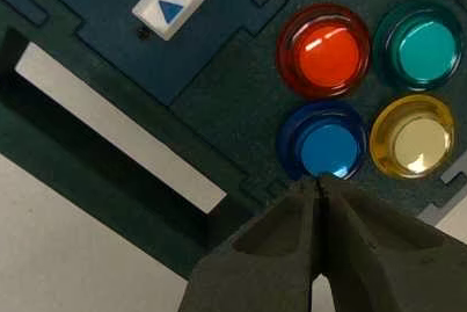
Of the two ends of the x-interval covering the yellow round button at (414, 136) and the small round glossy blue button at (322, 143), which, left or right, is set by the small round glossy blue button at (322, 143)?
left
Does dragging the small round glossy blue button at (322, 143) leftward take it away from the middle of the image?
no
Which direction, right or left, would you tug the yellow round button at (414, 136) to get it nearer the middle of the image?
left
